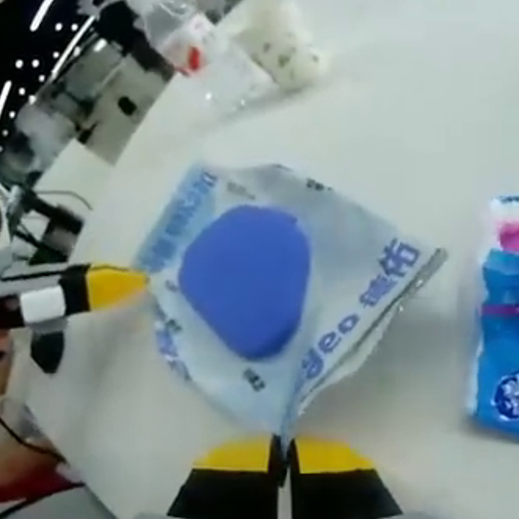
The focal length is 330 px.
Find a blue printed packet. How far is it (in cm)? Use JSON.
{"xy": [366, 267], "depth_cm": 14.0}
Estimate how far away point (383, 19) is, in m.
0.255
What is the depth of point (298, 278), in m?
0.162
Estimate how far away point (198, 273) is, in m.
0.207
